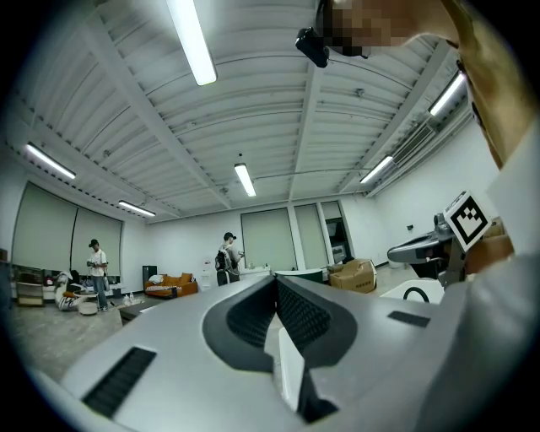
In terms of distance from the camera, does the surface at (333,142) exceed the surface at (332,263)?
nope

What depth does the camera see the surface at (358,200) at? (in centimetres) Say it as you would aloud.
three hundred ninety-seven centimetres

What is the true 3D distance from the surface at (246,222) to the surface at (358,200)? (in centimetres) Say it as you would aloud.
three hundred eighty-six centimetres

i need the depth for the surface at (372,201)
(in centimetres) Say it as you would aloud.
three hundred ninety-six centimetres

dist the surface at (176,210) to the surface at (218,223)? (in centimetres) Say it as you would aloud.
one hundred forty-three centimetres

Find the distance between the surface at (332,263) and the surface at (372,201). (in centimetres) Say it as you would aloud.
two hundred seventy-five centimetres

